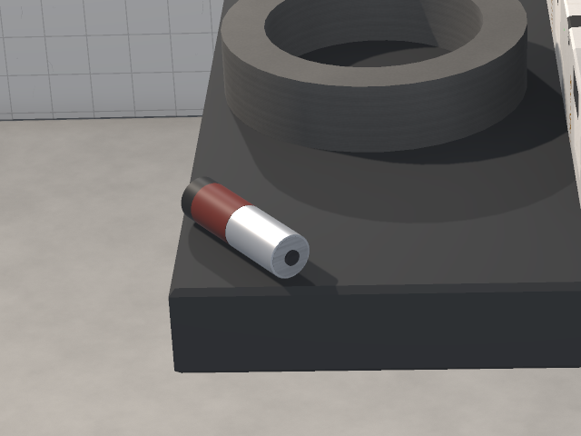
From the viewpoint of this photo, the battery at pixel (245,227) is 70.8 cm away.
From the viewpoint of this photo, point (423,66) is 77.6 cm away.
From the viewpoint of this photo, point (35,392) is 223.1 cm away.
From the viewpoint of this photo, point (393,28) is 85.3 cm away.
